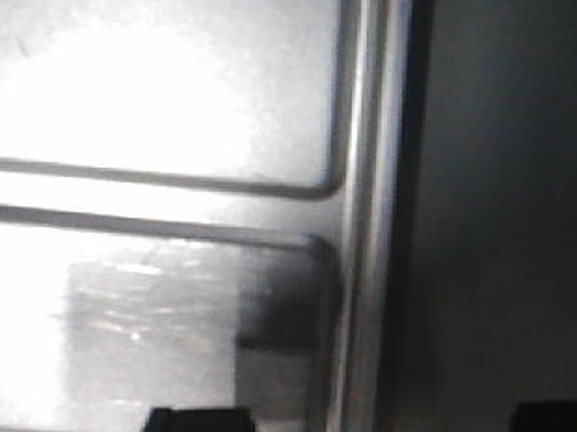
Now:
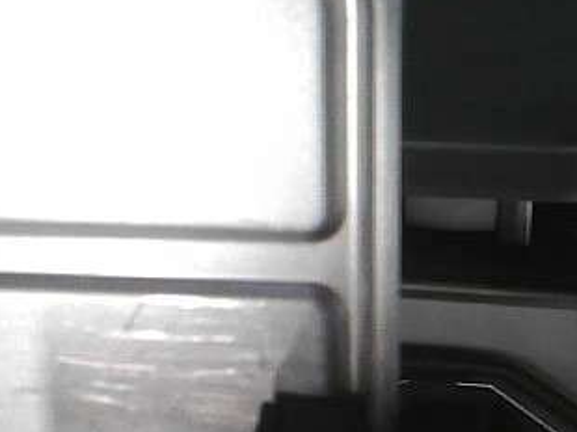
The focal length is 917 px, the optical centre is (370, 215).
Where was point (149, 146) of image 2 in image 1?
[232, 156]
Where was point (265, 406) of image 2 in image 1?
on the gripper
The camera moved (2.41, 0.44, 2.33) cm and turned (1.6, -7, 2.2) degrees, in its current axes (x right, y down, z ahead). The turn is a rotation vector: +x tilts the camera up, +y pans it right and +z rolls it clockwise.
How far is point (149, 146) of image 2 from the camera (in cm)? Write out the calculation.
In image 1: (232, 156)
Lens distortion: small
Without the rotation = (232, 156) rotated by (-1.6, 7, -2.2) degrees = (344, 185)
Parallax in x = 344 - 149 = 195 px
Pixels from centre = 344 - 370 = -26 px
Depth = (focal length · move right - pixels from centre · move ahead) / parallax = (917 · 2.41 - (-26) · 2.33) / 195 = (2209.97 - (-60.58)) / 195 = 2270.55 / 195 = 11.6 cm
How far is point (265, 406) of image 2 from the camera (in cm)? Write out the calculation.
In image 1: it moves with the camera, so can't triangulate
Depth ≈ 9.3 cm
